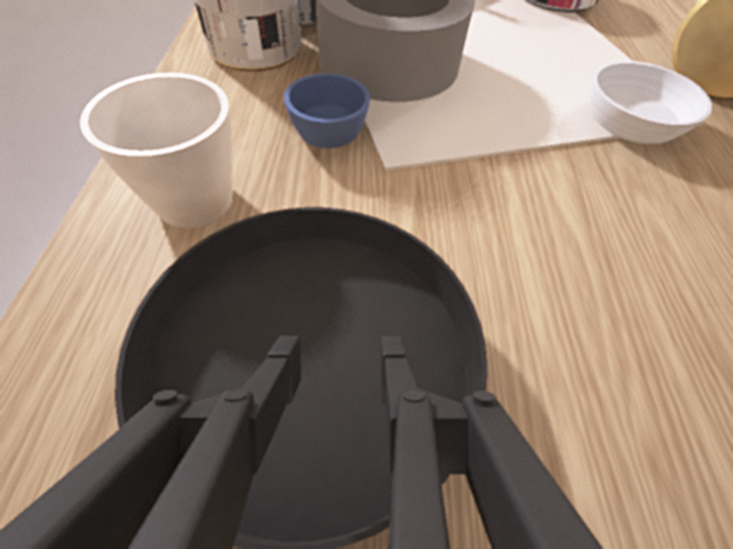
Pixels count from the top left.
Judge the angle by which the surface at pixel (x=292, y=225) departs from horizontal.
87 deg
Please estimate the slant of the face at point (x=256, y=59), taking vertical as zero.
0 deg
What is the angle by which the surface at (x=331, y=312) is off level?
0 deg
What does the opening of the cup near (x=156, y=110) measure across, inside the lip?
2.2 in
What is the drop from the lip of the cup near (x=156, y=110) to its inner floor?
2.1 in
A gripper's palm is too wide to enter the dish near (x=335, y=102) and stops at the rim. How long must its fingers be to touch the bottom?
0.7 in
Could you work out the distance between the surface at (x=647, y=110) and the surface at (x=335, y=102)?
8.8 in
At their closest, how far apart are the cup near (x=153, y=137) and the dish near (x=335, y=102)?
1.8 in
